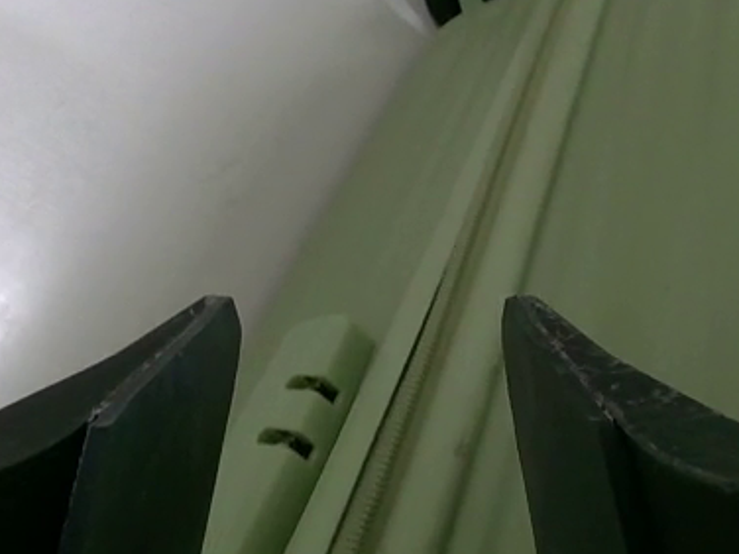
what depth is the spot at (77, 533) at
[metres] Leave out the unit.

0.08

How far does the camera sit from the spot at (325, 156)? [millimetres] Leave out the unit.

365

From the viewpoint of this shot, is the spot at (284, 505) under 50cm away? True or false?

True

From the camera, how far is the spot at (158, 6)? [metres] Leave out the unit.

0.31

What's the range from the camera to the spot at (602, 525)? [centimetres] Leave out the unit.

8

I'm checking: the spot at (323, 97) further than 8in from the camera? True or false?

True

